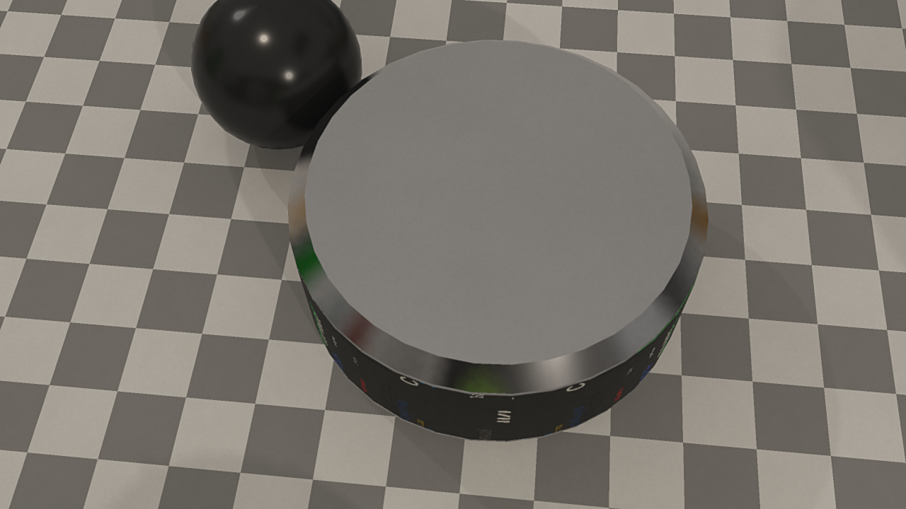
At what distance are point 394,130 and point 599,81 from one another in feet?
0.148

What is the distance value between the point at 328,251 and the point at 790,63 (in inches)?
5.52

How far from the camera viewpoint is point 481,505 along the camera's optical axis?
0.634 feet

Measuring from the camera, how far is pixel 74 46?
10.07 inches

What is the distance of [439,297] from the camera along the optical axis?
0.178m

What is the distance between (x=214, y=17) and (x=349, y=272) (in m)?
0.073

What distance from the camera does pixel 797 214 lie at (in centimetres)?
22.7

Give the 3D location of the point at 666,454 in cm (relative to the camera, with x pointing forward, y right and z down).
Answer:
(19.8, 4.4, 4.2)

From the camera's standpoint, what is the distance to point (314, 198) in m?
0.189

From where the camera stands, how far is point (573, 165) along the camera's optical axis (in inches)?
7.57

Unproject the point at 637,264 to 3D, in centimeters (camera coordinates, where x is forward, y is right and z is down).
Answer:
(18.1, 3.5, 0.2)

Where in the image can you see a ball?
(273,67)

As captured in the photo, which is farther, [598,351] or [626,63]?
[626,63]

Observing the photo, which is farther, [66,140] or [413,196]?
[66,140]

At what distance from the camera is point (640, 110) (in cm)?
19.9

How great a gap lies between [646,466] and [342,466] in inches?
2.49

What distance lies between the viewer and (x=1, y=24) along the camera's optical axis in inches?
10.24

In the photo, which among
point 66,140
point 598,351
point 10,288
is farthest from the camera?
point 66,140
